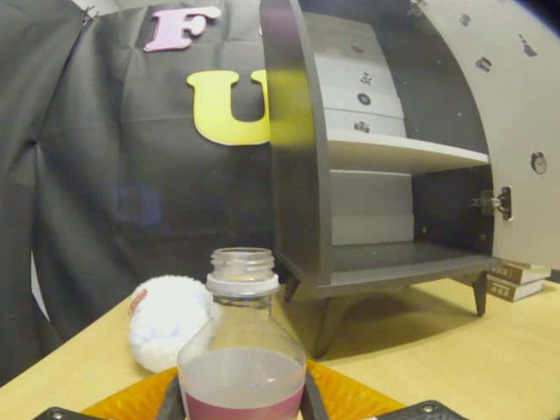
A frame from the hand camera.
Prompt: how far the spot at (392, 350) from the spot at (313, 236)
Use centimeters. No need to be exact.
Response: ~25 cm

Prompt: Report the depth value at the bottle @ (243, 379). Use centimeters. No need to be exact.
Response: ~8 cm

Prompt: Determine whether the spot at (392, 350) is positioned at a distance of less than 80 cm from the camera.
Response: yes

